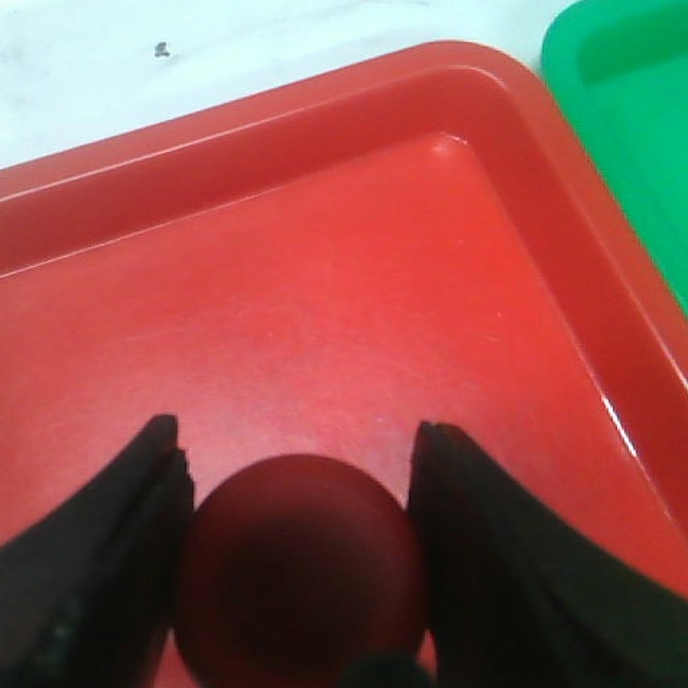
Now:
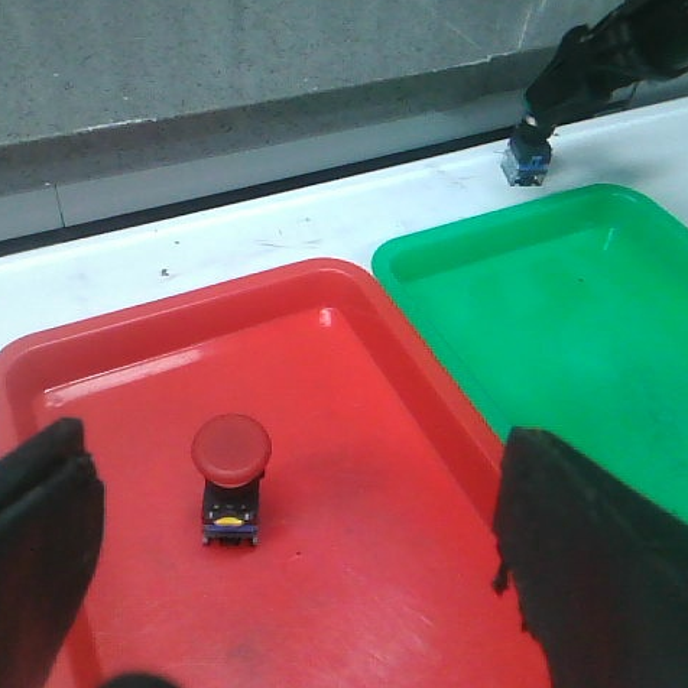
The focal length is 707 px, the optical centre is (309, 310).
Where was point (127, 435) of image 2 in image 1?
[102, 384]
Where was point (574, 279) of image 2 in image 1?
out of view
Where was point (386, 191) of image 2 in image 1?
out of view
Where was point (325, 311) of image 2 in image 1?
[444, 143]
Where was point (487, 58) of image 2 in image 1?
out of view
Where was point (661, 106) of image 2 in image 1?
out of view
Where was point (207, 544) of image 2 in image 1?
hidden
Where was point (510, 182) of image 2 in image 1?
out of view
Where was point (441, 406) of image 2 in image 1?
[665, 372]
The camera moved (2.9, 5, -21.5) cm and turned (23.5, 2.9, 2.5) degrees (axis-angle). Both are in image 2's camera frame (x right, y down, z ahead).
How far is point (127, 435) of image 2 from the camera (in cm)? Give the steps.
Same point in image 1: (102, 384)
Lens distortion: small
With the camera's turn undone = (102, 384) rotated by (-23.5, -2.9, -2.5) degrees = (39, 726)
Shift in y = 726 - 435 = 291 px
Pixels from centre = 726 - 310 = 416 px
Depth = (focal length · move down - pixels from centre · move ahead) / shift = (707 · 5 - 416 · (-21.5)) / 291 = (3535 - (-8944)) / 291 = 12479 / 291 = 42.9 cm
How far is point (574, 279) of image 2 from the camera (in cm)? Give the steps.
Same point in image 1: out of view, so can't triangulate
Depth by eye ≈ 55.7 cm
